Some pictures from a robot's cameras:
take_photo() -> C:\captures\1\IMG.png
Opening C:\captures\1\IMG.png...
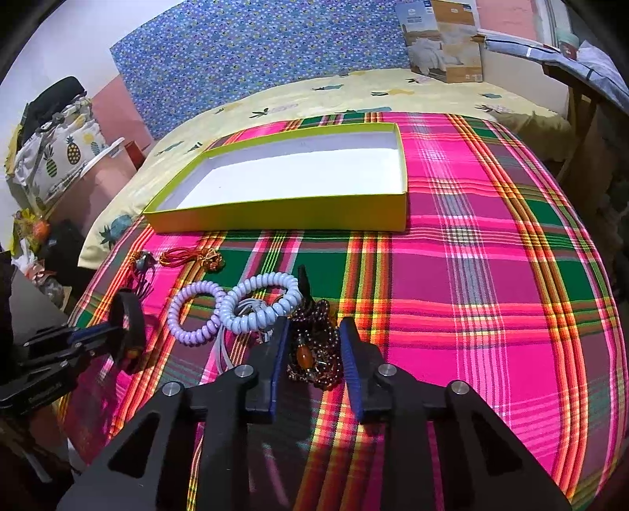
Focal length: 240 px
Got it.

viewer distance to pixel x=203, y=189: 29.1 cm.
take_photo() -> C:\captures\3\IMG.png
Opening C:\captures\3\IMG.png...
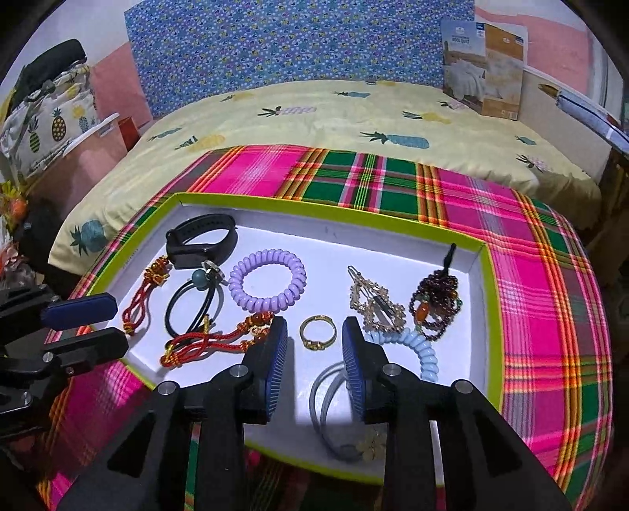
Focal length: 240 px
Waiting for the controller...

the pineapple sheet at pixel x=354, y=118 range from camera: 62.1 cm.
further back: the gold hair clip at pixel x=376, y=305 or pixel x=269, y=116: Pixel x=269, y=116.
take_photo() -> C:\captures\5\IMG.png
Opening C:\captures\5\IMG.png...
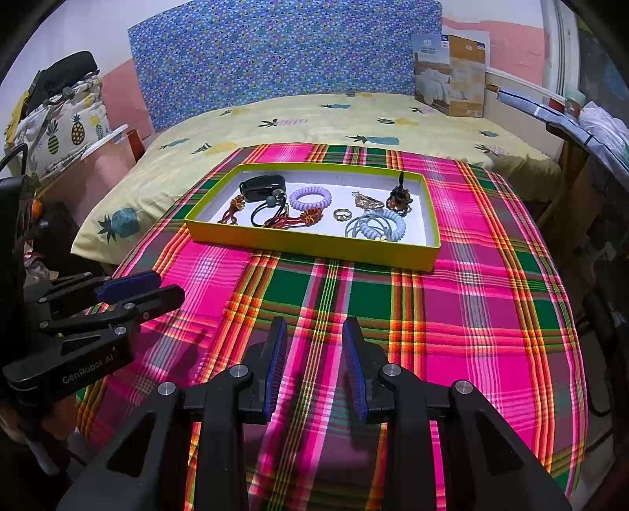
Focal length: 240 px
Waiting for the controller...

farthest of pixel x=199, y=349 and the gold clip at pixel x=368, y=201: The gold clip at pixel x=368, y=201.
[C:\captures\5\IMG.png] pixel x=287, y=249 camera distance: 24.5 cm.
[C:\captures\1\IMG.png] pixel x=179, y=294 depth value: 16.7 cm.
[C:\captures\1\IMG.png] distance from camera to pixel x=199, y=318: 15.8 cm.
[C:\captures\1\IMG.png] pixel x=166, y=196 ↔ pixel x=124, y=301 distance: 18.3 cm.
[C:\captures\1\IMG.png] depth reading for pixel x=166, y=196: 26.4 cm.
